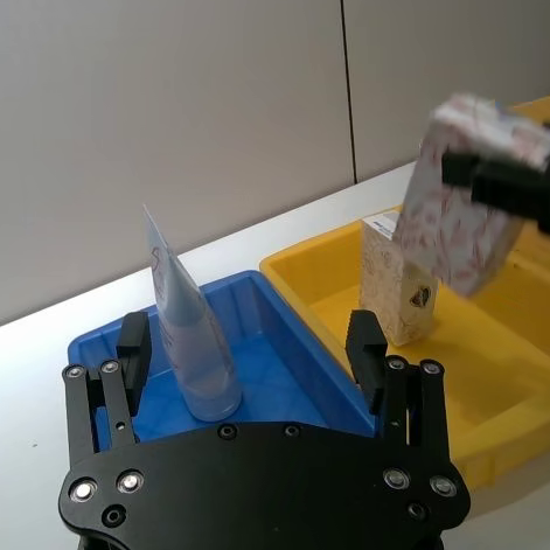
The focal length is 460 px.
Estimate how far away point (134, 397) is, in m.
0.154
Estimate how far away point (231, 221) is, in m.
0.623
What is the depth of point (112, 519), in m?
0.104
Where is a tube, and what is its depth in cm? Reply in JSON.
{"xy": [181, 341], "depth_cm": 31.7}
